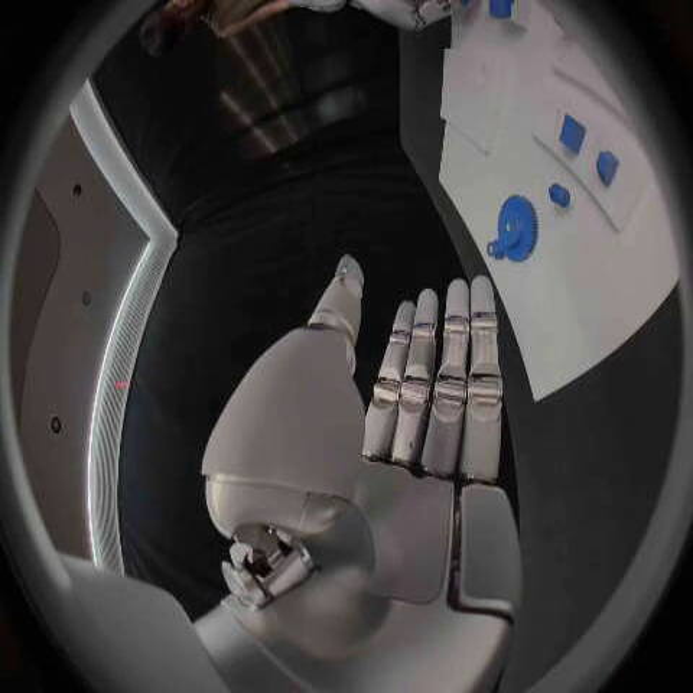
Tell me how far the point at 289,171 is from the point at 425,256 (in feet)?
3.60

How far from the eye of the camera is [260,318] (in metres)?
0.82

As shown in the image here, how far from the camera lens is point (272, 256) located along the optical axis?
93.8 cm

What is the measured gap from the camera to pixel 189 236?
4.191 feet

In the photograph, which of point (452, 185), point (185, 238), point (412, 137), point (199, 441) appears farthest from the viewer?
point (185, 238)

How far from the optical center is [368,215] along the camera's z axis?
2.956 feet

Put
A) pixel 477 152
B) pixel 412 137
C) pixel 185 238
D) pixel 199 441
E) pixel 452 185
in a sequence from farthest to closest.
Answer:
1. pixel 185 238
2. pixel 199 441
3. pixel 412 137
4. pixel 452 185
5. pixel 477 152

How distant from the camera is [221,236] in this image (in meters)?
1.13

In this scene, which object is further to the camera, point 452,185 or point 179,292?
point 179,292

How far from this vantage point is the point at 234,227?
1121mm

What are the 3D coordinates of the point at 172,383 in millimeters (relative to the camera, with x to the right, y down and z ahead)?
(-971, 151, 831)

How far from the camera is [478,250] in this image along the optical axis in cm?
25.6

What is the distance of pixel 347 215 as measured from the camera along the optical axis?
0.93 meters

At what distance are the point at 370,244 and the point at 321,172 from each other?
69.4 cm

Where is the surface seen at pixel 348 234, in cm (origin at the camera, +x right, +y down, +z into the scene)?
(-0.1, -43.5, 88.1)

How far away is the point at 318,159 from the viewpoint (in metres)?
1.12

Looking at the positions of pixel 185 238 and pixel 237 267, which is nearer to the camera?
pixel 237 267

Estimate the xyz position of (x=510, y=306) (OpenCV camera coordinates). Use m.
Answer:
(0.202, -0.042, 0.197)

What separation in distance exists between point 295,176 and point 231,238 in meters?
0.55

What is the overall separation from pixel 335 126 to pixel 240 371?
1.26m

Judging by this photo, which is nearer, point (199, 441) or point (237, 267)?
point (199, 441)

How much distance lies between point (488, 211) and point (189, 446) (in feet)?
3.79

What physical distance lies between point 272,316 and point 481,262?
77.4 cm
